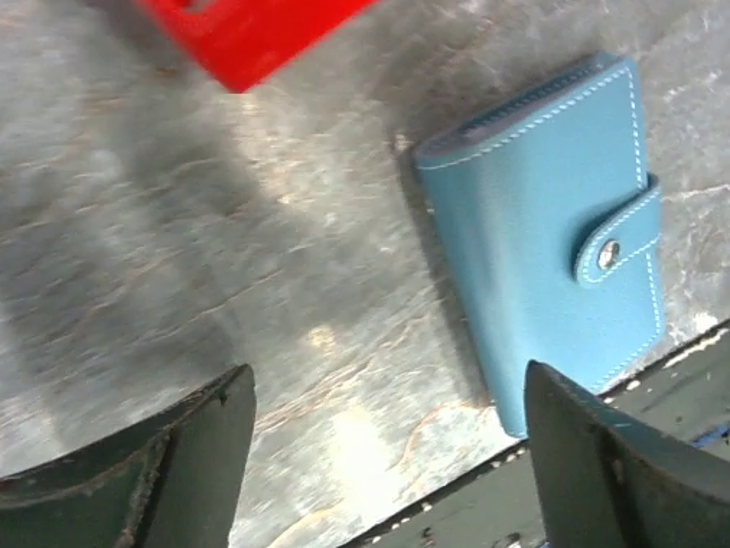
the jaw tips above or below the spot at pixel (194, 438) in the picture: above
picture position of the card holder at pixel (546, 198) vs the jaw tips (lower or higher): higher
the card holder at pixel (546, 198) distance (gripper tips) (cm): 6.8
